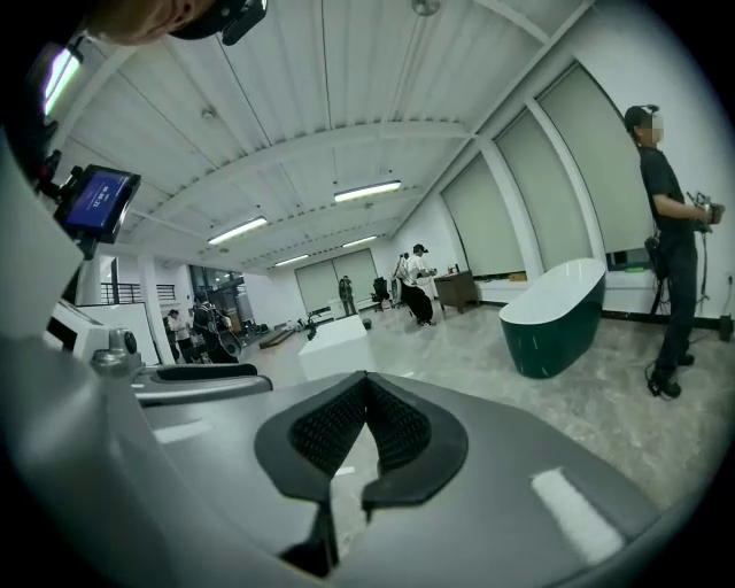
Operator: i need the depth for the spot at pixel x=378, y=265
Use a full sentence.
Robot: The camera sees the spot at pixel x=378, y=265 at a depth of 5.17 m.
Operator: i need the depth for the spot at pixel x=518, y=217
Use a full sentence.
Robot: The camera sees the spot at pixel x=518, y=217 at a depth of 1.82 m.
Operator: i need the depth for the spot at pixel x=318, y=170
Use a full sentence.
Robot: The camera sees the spot at pixel x=318, y=170 at a depth of 2.22 m.
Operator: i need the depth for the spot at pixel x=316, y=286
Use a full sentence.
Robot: The camera sees the spot at pixel x=316, y=286 at a depth of 4.92 m.
